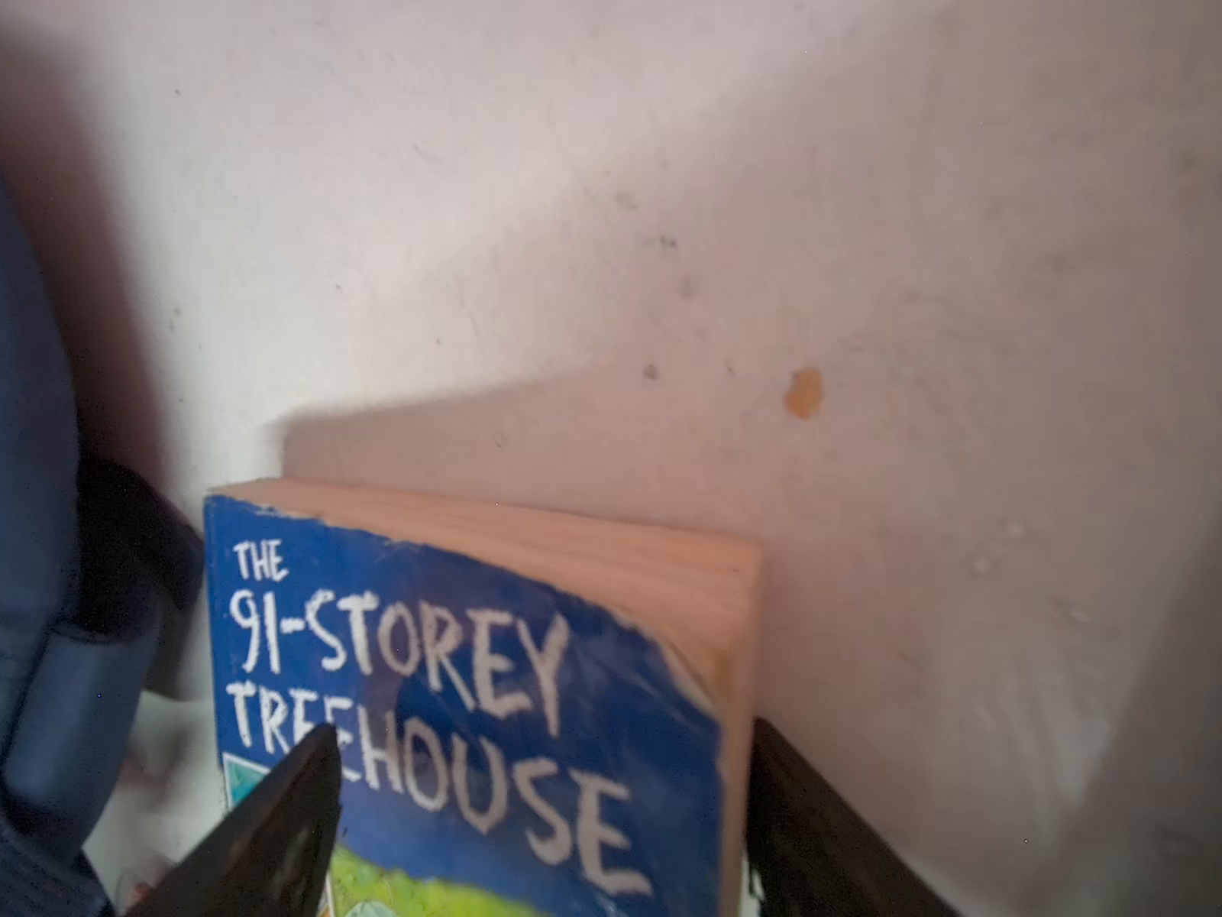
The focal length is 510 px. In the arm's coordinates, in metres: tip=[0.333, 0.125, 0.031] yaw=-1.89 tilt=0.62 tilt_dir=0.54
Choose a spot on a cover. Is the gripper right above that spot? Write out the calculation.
Cover: at (470, 675)
Where the gripper would land: (535, 749)
Offset right in the picture ≈ -0.006 m
Offset up in the picture ≈ 0.018 m
Picture right, in the arm's axes = (cos(yaw), sin(yaw)) = (cos(-1.89), sin(-1.89)) = (-0.314, -0.949)
Picture up, in the arm's axes = (-sin(yaw), cos(yaw)) = (0.949, -0.314)
Move = offset right × picture right + offset up × picture up = -0.006 × (-0.314, -0.949) + 0.018 × (0.949, -0.314) = (0.019, 0.000) m
New position = tip + move = (0.333, 0.125) + (0.019, 0.000) = (0.352, 0.125) m
Distance to move = √(0.019² + 0.000²) = 0.019 m
Lined up (within 0.02 m)? 0.019 < 0.02, so yes
